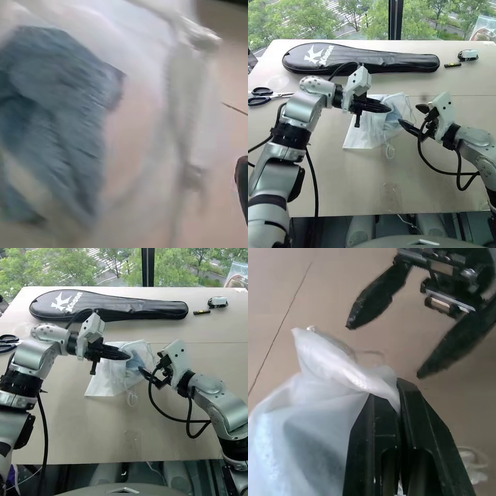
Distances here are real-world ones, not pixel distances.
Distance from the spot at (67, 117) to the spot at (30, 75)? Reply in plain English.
I'd say 0.021 m.
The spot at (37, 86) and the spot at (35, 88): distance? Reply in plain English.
It's about 0.001 m.
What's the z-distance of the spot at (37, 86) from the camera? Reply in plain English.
That's 0.134 m.
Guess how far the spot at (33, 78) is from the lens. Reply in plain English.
0.134 m, roughly.
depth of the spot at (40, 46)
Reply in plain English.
It's 0.130 m away.
